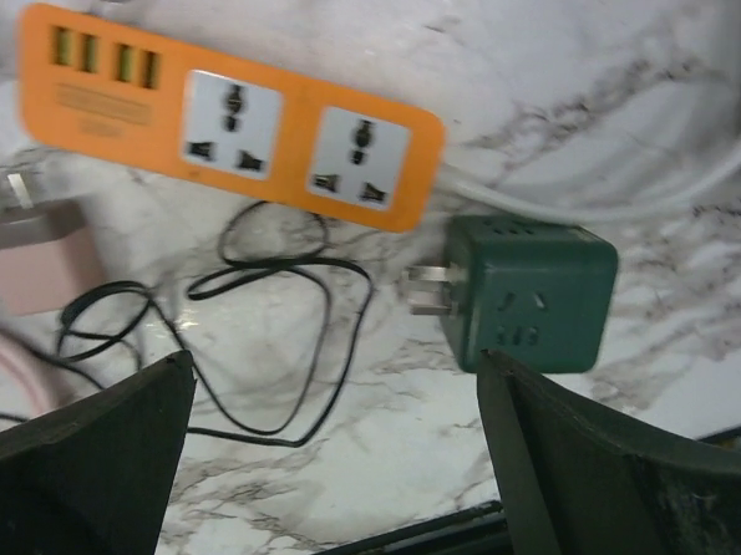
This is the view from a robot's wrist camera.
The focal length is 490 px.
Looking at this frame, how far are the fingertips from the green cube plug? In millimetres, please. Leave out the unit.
83
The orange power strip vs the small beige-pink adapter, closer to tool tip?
orange power strip
